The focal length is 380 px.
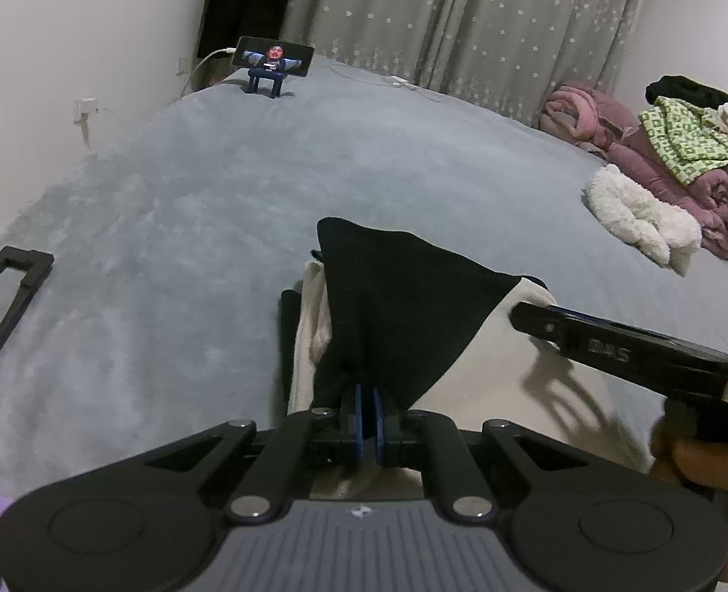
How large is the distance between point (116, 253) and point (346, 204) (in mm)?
211

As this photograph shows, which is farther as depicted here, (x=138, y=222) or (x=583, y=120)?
(x=583, y=120)

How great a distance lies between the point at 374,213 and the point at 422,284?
0.169 m

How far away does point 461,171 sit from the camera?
0.538 meters

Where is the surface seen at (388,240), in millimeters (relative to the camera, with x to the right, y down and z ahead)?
(14, -32, 211)

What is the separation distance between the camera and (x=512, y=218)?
0.450 m

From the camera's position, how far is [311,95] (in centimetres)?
73.8

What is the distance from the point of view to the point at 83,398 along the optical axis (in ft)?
0.441

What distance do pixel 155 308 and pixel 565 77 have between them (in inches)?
110.95

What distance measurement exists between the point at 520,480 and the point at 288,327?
0.166 meters

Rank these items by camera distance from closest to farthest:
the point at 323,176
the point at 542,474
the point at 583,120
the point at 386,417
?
the point at 542,474 < the point at 386,417 < the point at 323,176 < the point at 583,120

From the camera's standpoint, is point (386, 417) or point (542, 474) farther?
point (386, 417)

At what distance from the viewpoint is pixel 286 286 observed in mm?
236

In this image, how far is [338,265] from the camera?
185 millimetres

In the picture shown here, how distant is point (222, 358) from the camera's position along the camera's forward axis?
18.1 cm

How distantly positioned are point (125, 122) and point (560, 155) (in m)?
1.656

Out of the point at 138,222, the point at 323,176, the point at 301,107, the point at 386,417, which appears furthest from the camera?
the point at 301,107

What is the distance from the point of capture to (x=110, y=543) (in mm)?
41

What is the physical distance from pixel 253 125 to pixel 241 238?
0.294 meters

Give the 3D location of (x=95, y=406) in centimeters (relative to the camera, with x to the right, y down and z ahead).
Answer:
(-12.4, 5.0, 13.5)

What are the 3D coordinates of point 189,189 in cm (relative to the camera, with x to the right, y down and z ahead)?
(-14.9, -9.2, 28.9)

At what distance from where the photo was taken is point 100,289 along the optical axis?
18.3 cm

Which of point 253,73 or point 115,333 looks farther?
point 253,73
